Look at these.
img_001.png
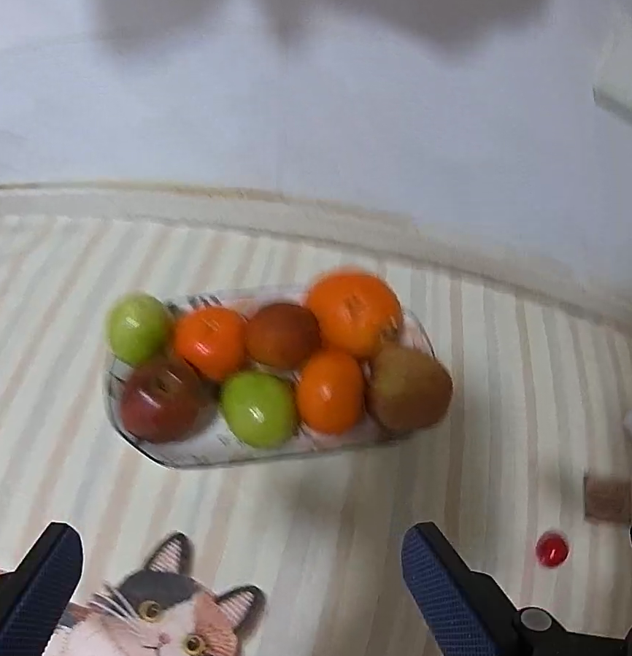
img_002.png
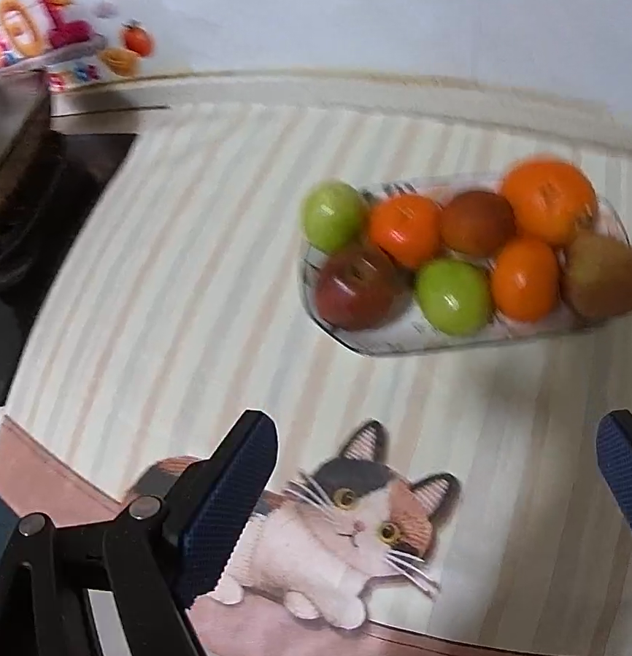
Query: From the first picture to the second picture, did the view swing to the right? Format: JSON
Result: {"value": "no"}
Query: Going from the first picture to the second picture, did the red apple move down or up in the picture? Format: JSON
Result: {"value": "up"}
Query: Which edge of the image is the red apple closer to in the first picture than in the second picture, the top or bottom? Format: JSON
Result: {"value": "bottom"}
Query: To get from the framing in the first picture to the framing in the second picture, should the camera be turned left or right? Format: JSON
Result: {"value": "left"}
